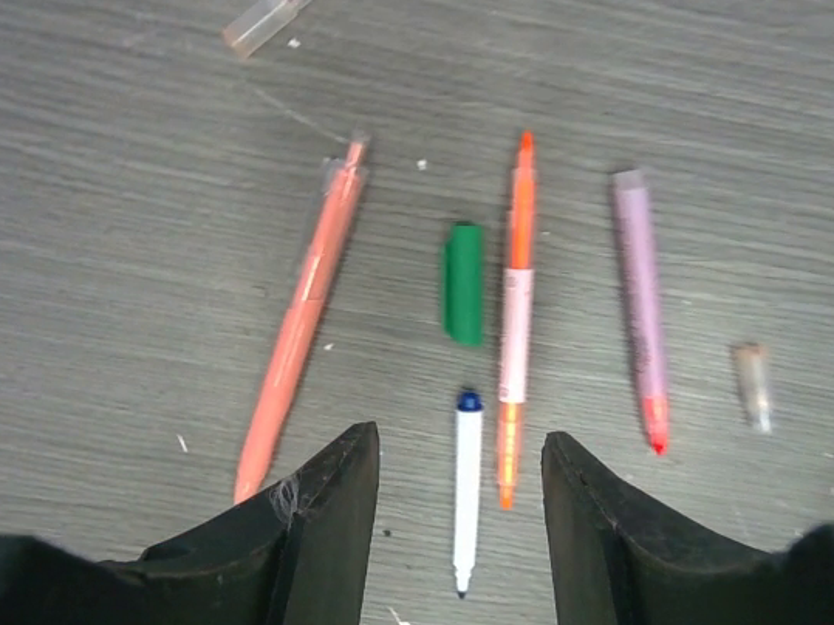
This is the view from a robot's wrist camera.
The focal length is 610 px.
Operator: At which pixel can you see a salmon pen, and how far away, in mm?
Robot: (296, 355), 214mm
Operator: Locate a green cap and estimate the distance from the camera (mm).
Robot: (463, 283), 209mm
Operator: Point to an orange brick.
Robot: Not in frame.
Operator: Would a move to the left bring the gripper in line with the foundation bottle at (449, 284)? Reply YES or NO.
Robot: Can't see any foundation bottle.
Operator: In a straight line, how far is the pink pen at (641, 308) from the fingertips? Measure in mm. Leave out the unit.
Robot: 97
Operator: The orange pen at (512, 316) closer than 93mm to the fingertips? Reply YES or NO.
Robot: YES.
